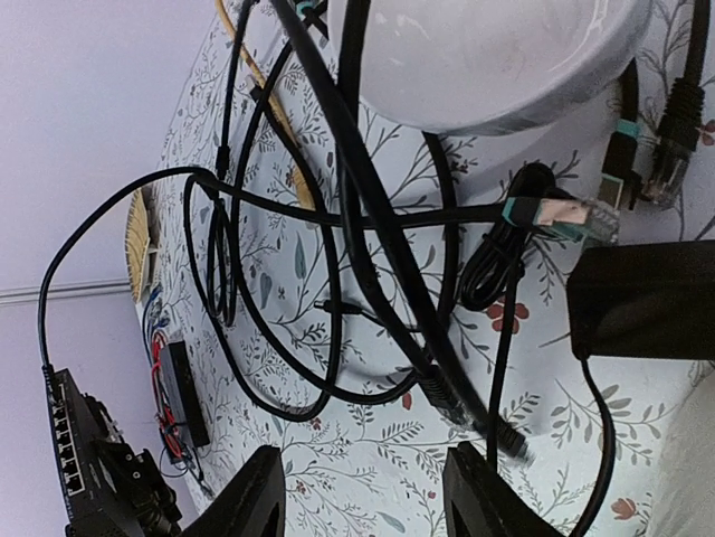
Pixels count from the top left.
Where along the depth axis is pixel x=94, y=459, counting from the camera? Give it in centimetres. Approximately 21.1 cm.
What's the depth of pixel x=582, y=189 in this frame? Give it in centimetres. Looks like 12.6 cm.
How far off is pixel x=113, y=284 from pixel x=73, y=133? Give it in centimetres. Just about 52.9 cm.
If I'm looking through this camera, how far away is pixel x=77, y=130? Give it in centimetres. Close to 43.2 cm.
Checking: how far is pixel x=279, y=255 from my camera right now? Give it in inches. Depth: 11.3 in.
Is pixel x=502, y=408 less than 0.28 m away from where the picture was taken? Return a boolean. true
